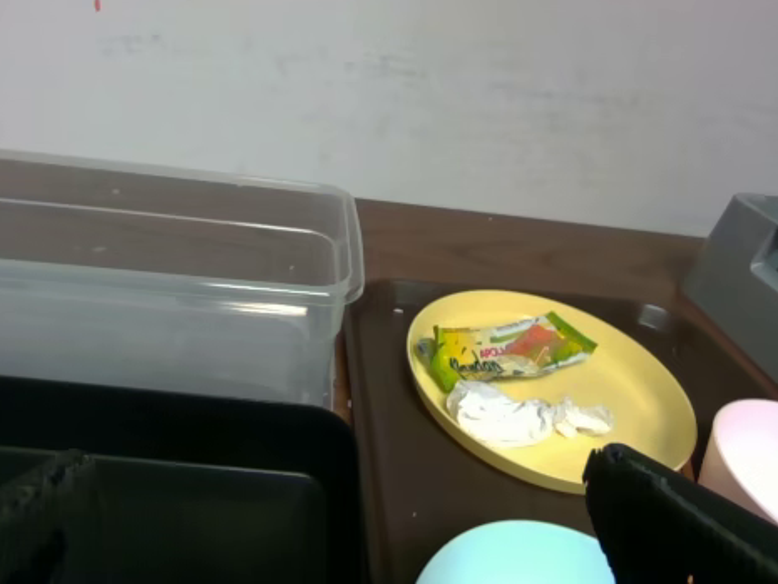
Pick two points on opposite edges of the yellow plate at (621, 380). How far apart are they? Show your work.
True span ~ 17.8 cm
Edge pixels: (409, 340), (691, 448)
Apparent span = sqrt((691 - 409)**2 + (448 - 340)**2) = 302 px
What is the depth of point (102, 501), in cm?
25.7
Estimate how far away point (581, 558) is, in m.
0.236
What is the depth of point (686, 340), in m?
0.445
